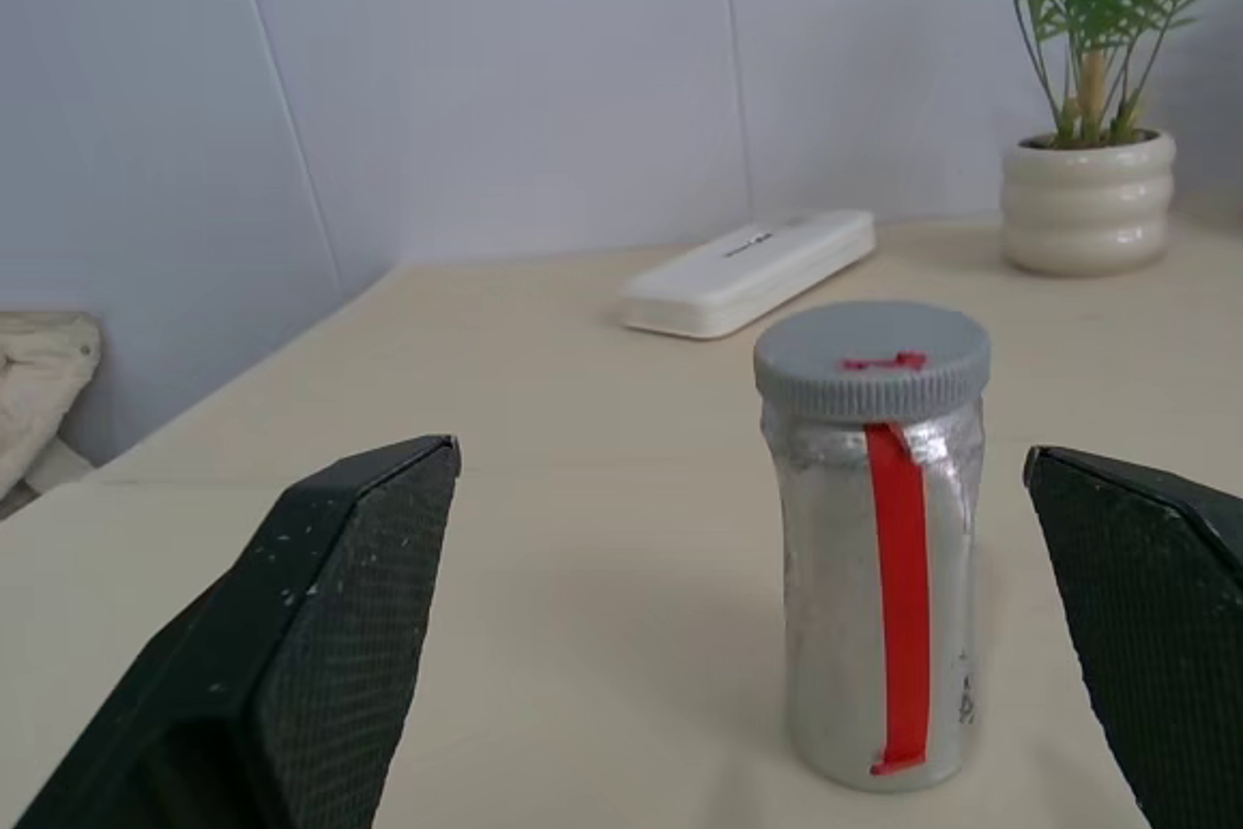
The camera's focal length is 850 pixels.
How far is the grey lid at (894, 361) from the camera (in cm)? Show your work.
Real size ≈ 5.1 cm
Edge pixels: (754, 361), (988, 361)
Size in the image = 988 - 754 = 234 px
Distance from the camera = focal length * real size / size in the image = 850 * 5.1 / 234 = 18.5 cm
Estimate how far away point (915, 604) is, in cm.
19.0
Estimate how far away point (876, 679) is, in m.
0.198
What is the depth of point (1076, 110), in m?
0.556
